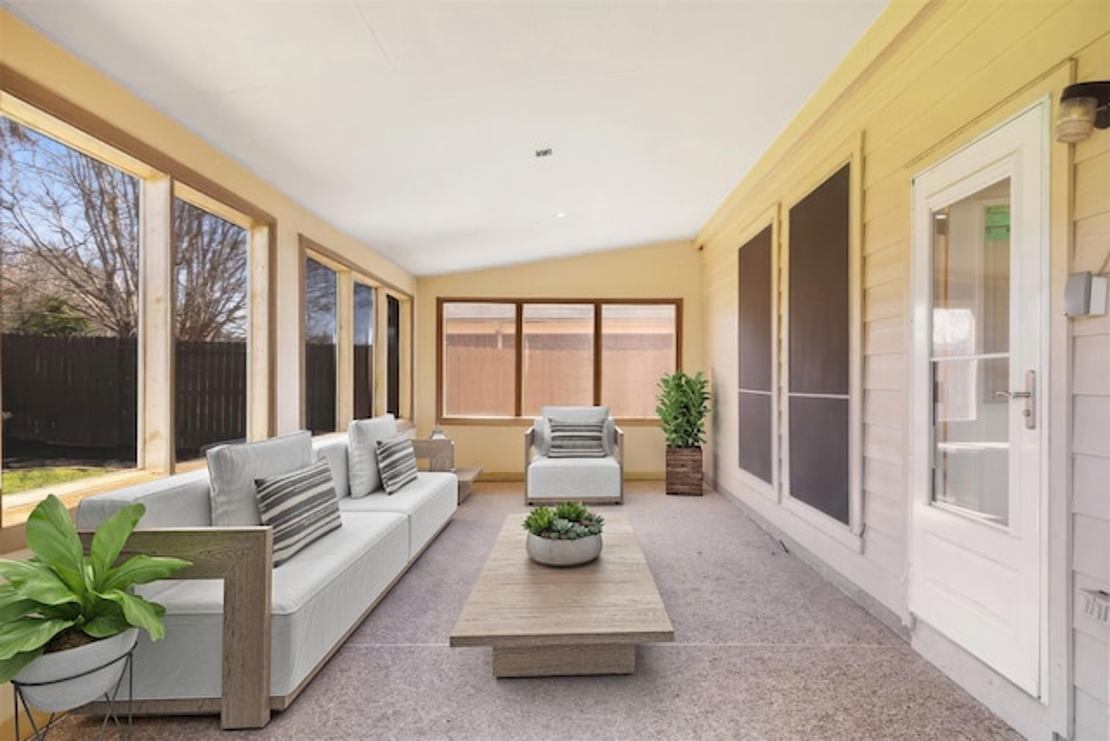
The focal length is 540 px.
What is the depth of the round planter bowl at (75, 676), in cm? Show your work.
Edge pixels: (11, 681), (136, 643)
Physical size ≈ 35.8 cm
Size in the image = sqrt((136 - 11)^2 + (681 - 643)^2) = 131 px
Distance = focal length * physical size / size in the image = 540 * 35.8 / 131 = 147.6 cm
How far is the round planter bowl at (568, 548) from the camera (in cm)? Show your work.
Edge pixels: (525, 550), (601, 550)
Physical size ≈ 36.7 cm
Size in the image = 601 - 525 = 76 px
Distance = focal length * physical size / size in the image = 540 * 36.7 / 76 = 260.8 cm
